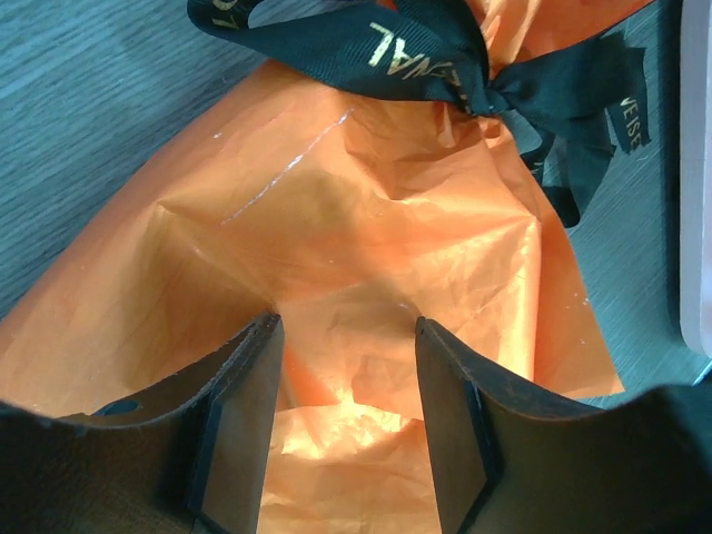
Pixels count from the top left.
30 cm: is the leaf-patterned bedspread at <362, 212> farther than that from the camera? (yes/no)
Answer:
No leaf-patterned bedspread in view, so I can't say.
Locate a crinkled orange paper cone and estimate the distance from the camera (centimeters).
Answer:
<367, 223>, 13.5 cm
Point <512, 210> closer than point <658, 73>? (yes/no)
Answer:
Yes
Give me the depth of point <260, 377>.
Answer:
Roughly 11.3 cm
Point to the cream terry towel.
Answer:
I can't find the cream terry towel in this picture.
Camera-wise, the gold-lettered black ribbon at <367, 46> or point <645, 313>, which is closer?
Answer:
The gold-lettered black ribbon at <367, 46>
